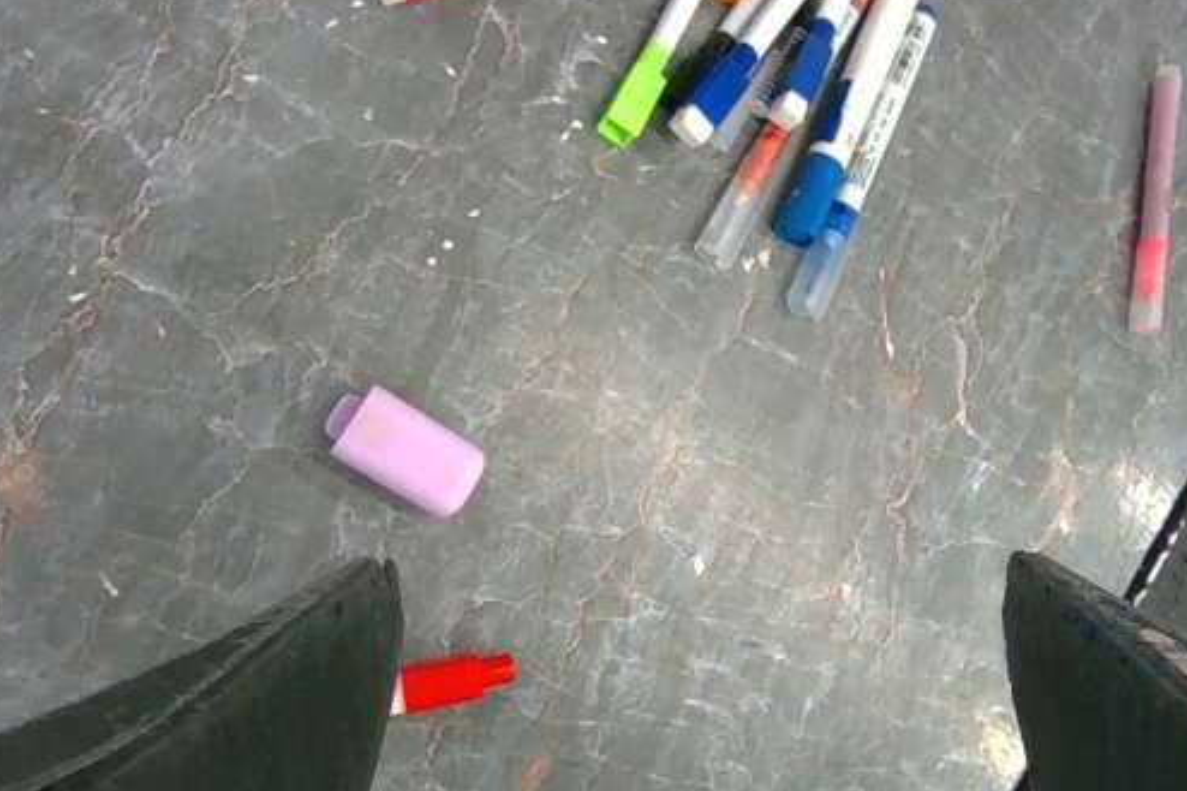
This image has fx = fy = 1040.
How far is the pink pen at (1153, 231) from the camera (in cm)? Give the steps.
True size ≈ 12.0 cm
Opposite edges: (1144, 333), (1168, 65)
Apparent size = √((1168 - 1144)² + (333 - 65)²) = 269 px
Depth = focal length × true size / apparent size = 1040 × 12.0 / 269 = 46.4 cm
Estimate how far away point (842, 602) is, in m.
0.374
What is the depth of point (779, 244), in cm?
37.1
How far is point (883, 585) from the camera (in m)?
0.382
